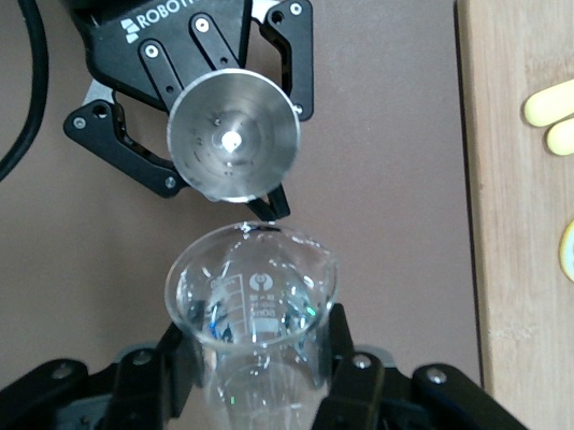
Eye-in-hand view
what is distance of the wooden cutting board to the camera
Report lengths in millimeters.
roughly 293 mm
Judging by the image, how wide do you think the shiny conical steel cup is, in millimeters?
roughly 44 mm
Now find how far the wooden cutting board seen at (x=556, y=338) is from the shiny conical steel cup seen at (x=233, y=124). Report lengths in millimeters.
roughly 289 mm
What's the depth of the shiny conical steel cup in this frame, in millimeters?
roughly 143 mm
